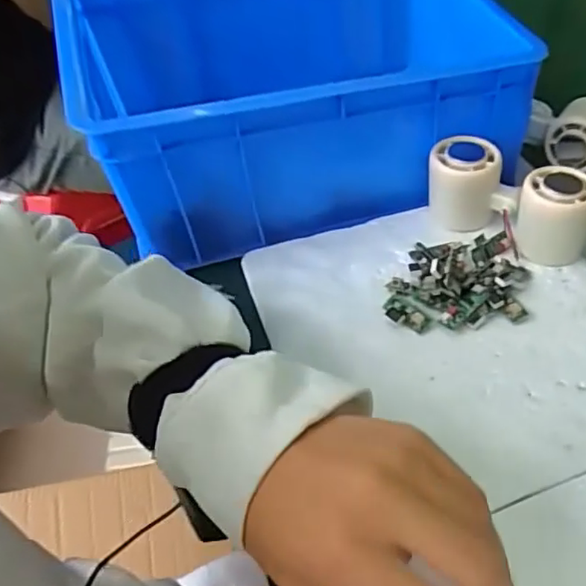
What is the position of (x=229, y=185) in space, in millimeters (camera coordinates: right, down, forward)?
(-39, -74, 450)

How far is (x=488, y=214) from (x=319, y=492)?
317 millimetres

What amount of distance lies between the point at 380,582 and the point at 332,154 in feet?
1.103

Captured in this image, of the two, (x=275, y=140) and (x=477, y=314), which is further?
(x=275, y=140)

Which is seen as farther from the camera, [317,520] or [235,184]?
[235,184]

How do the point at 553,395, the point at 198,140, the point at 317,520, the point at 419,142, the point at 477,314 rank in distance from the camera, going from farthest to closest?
the point at 419,142
the point at 198,140
the point at 477,314
the point at 553,395
the point at 317,520

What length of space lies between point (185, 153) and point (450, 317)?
0.209m

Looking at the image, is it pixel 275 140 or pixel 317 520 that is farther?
pixel 275 140

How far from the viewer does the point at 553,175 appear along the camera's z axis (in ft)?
1.312

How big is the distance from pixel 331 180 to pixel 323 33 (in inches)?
9.69

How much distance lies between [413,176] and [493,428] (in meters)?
0.248

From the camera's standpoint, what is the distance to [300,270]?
0.447m

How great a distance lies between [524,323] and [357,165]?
187 mm

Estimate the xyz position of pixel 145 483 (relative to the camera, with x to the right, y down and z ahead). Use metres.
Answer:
(-0.196, 0.276, 0.837)

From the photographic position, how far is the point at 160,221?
1.508 feet

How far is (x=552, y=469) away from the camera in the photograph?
288 mm

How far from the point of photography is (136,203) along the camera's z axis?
44.5 cm

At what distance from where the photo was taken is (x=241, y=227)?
480 mm

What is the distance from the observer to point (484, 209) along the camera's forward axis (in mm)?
442

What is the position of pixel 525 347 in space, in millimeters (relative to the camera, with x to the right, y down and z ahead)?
(157, 37, 352)

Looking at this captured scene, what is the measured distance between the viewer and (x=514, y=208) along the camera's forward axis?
425 mm

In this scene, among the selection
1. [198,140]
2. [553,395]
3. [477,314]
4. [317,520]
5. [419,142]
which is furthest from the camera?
[419,142]

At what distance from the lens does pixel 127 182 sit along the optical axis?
432 mm
